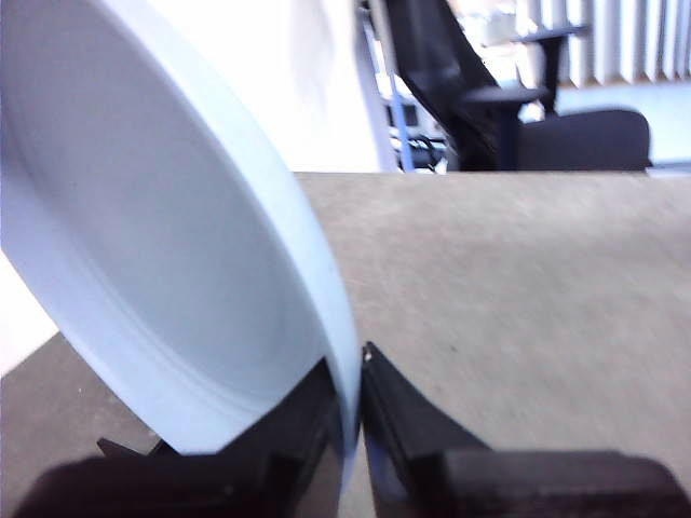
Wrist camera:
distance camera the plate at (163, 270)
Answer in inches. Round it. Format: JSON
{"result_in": 7}
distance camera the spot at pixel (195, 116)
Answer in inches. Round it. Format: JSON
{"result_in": 3}
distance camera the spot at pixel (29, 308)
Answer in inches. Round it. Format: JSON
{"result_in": 26}
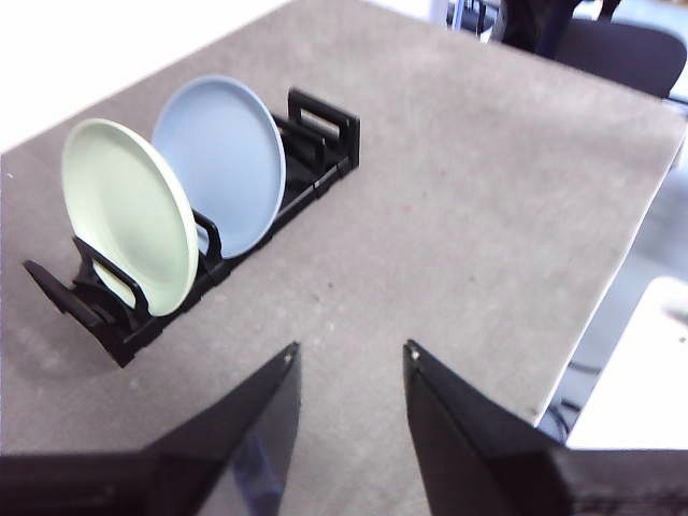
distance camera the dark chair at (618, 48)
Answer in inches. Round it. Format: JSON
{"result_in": 55}
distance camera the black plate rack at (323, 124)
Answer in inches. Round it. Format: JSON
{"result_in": 28}
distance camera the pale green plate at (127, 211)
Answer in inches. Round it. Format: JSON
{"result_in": 20}
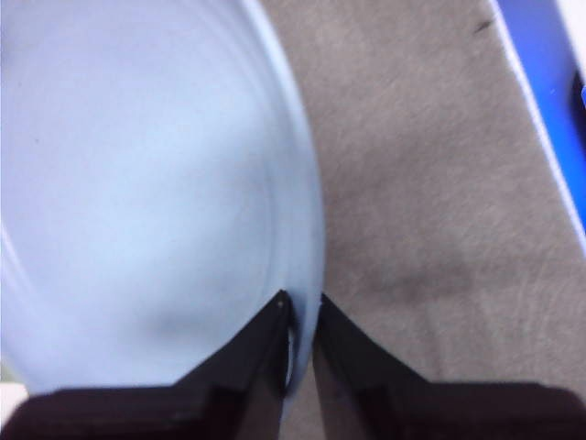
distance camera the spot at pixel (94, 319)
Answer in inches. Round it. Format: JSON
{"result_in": 8}
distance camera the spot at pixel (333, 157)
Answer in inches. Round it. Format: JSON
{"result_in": 12}
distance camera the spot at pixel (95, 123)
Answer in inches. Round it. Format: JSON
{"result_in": 7}
